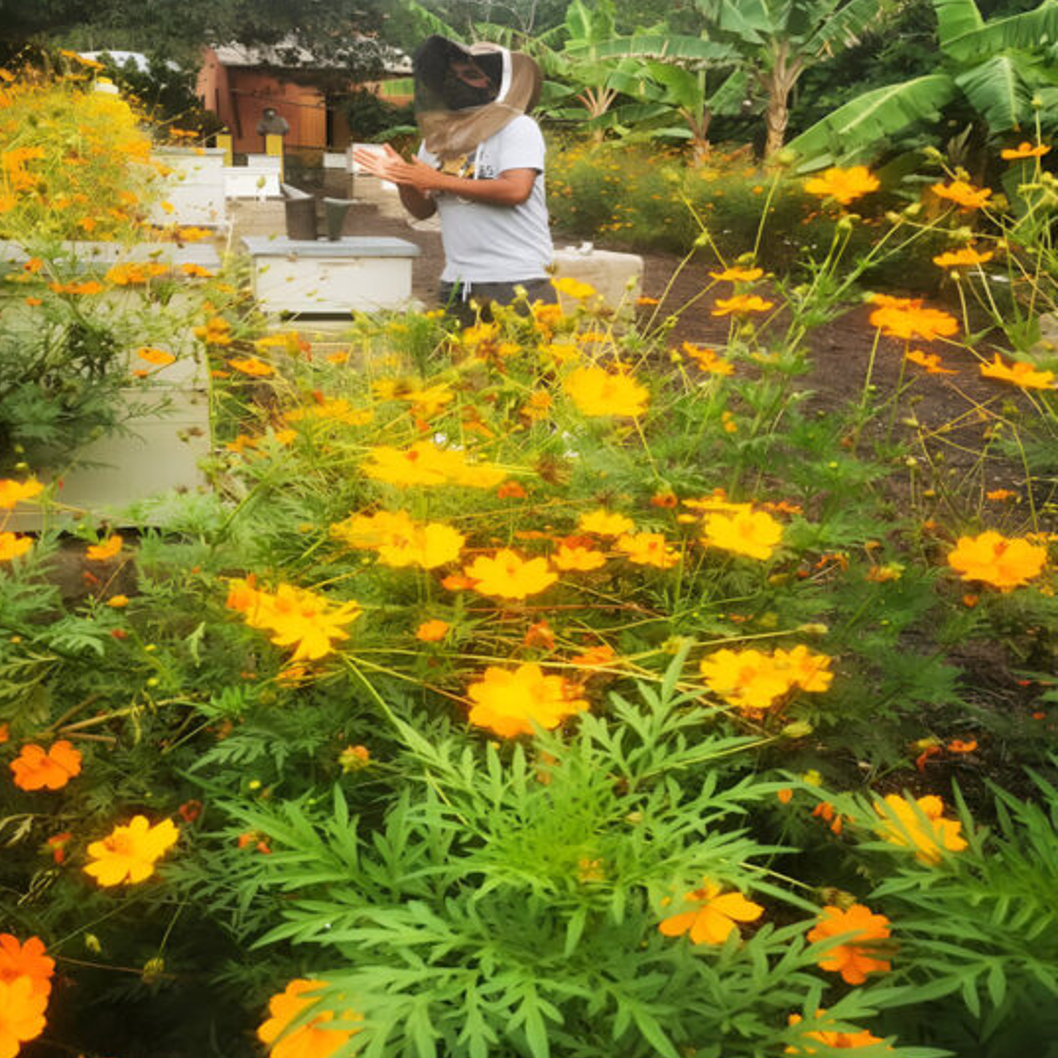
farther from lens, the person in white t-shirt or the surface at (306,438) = person in white t-shirt
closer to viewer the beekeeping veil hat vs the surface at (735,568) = surface at (735,568)
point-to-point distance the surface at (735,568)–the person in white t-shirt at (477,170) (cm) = 183
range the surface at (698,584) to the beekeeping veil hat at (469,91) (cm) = 196
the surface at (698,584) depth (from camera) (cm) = 246
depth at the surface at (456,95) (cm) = 386
